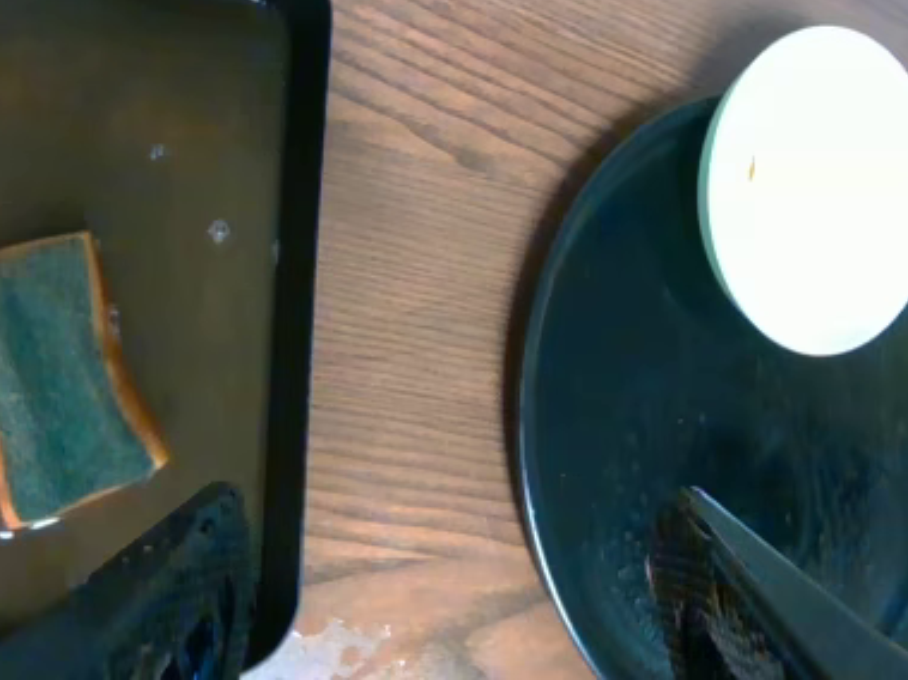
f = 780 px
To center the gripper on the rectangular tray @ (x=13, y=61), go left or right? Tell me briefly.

The rectangular tray lies to the gripper's left.

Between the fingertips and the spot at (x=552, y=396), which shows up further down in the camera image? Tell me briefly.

In the camera image, the fingertips appear further down.

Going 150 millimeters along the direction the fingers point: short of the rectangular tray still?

Yes

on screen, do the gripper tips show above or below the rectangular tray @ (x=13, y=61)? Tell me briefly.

In the 2D image, the gripper tips are below the rectangular tray @ (x=13, y=61).

